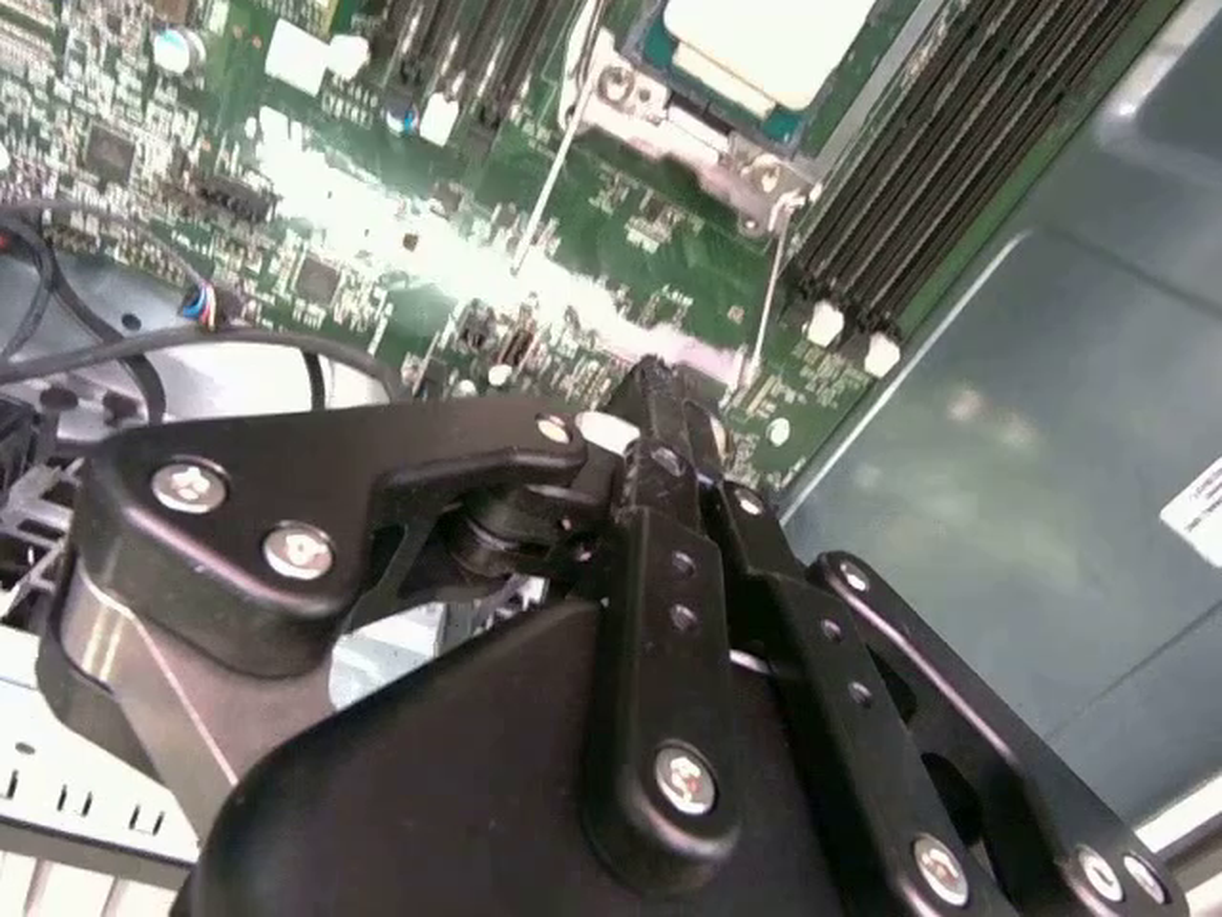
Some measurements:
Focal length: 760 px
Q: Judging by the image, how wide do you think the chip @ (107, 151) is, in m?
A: 0.012
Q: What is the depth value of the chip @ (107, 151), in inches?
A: 7.7
